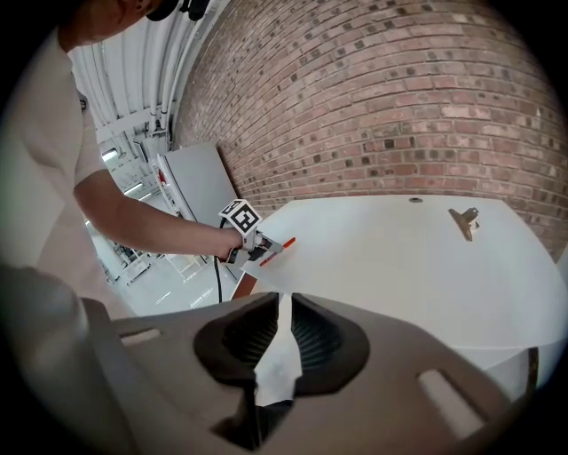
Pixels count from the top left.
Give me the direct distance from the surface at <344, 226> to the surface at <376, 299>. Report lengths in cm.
Roughly 29.8 centimeters.

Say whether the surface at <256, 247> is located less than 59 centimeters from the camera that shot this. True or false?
True.

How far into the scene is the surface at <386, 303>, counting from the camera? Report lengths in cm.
19.9 centimeters.

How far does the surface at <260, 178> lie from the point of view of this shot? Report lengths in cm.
That's 110.2 centimeters.

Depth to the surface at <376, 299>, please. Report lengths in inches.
The depth is 8.4 inches.

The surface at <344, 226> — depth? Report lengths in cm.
Close to 47.1 centimeters.

